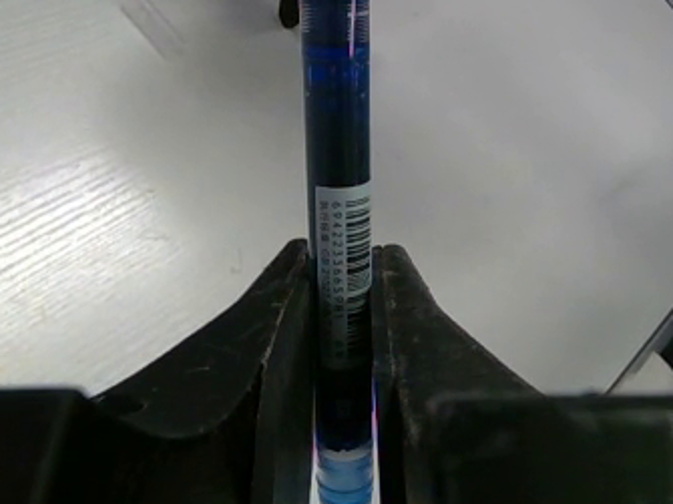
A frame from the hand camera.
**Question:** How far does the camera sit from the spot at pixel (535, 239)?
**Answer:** About 0.522 m.

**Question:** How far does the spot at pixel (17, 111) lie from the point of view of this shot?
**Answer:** 0.399 m or so.

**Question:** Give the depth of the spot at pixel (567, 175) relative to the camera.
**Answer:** Maybe 0.562 m.

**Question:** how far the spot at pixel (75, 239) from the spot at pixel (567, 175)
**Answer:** ~0.345 m

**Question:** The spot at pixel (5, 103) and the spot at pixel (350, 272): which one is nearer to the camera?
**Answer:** The spot at pixel (350, 272) is closest.

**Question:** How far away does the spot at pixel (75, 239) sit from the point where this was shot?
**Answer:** It's about 0.388 m away.

